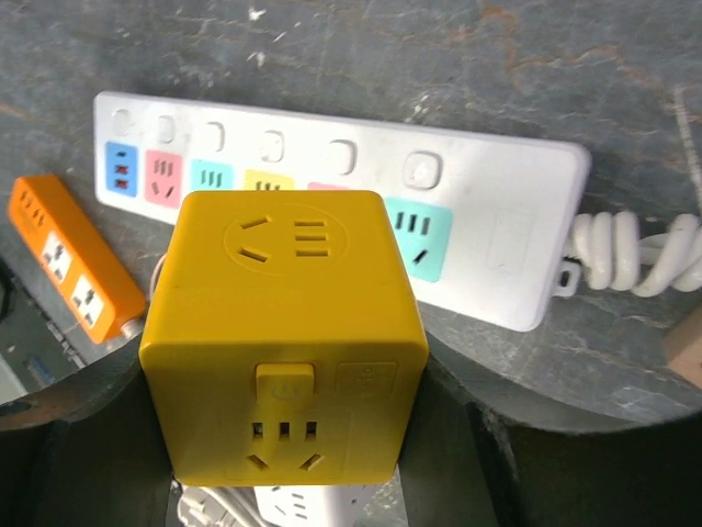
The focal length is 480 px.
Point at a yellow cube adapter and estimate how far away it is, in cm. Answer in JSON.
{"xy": [282, 348], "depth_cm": 9.3}
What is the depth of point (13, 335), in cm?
52.6
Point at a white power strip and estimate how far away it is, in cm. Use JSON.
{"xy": [479, 191], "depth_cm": 19.8}
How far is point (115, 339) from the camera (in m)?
0.418
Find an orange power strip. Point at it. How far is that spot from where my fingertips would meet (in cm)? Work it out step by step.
Where the fingertips would meet: pixel (286, 318), depth ≈ 15.0 cm
Orange power strip: pixel (94, 284), depth ≈ 37.0 cm
Forward = object depth − fingertip depth = 37.0 − 15.0 = 22.0 cm
Right of the fingertips ≈ -15.2 cm
Down from the fingertips ≈ -0.1 cm
Total distance = √(forward² + right² + down²) = √(22.0² + (-15.2)² + (-0.1)²) = 26.7 cm
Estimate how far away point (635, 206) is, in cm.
19.4
